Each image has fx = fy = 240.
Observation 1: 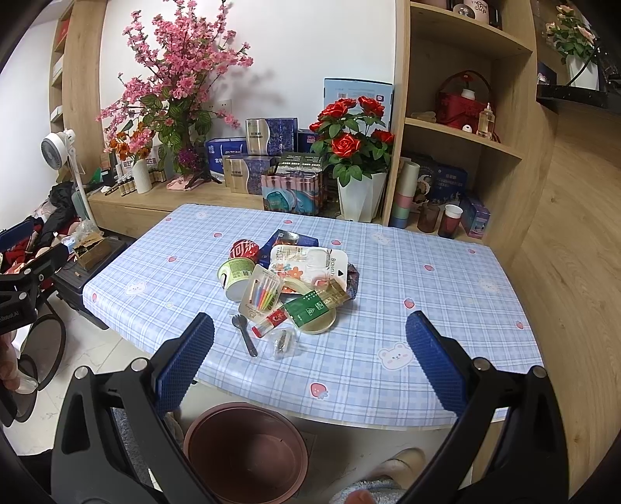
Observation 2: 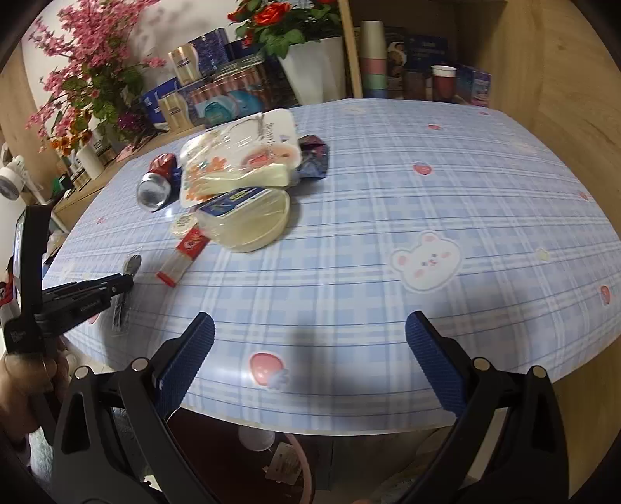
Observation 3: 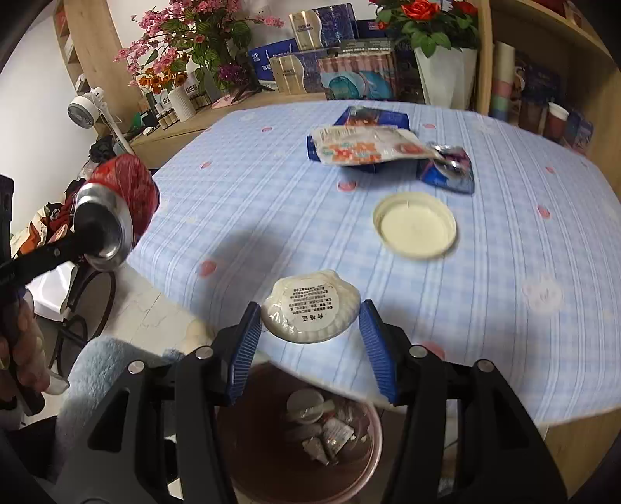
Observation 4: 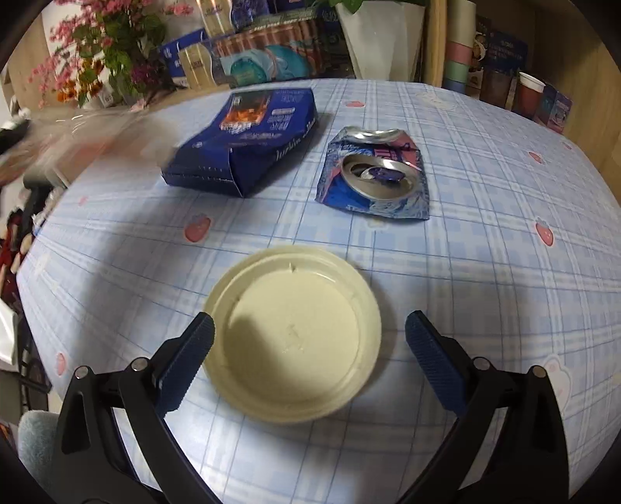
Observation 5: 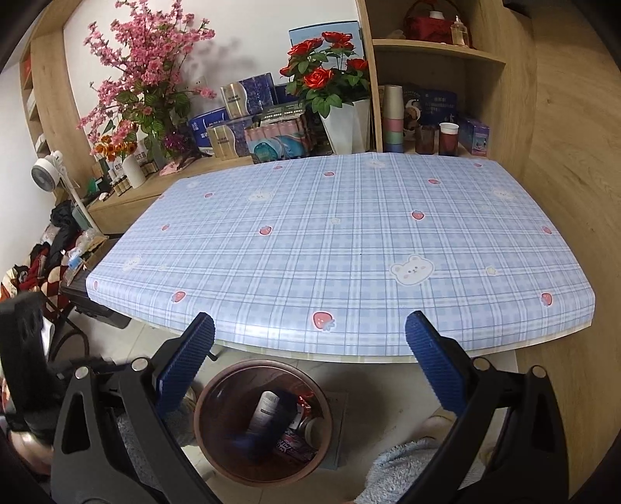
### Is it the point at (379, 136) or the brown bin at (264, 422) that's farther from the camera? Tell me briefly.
the point at (379, 136)

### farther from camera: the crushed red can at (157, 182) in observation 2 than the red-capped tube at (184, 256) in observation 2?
Yes.

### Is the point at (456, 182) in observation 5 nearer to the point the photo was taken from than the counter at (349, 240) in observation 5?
No.

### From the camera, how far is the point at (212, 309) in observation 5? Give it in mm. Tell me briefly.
Roughly 336 mm.

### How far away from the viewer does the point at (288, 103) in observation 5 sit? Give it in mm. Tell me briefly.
It's roughly 781 mm from the lens.

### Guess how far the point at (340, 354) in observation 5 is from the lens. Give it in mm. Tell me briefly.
I'd say 274 mm.

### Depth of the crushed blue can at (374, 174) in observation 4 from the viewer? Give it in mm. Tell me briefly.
Roughly 139 mm from the viewpoint.

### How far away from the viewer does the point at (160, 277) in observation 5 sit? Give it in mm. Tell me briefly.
Around 412 mm.

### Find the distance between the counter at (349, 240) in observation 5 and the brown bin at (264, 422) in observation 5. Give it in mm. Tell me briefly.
Looks like 466 mm.

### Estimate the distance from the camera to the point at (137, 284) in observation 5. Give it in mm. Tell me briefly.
Roughly 408 mm from the viewpoint.

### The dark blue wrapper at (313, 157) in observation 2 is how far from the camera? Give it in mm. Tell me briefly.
Around 265 mm.

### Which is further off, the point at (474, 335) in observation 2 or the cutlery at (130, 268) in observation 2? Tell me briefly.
The cutlery at (130, 268) in observation 2 sits farther back.

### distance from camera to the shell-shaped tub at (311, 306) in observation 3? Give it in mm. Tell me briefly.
Approximately 114 mm.

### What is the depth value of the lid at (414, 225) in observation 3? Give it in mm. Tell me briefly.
Maybe 242 mm.

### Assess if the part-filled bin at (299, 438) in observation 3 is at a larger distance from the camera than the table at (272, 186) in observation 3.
Yes.

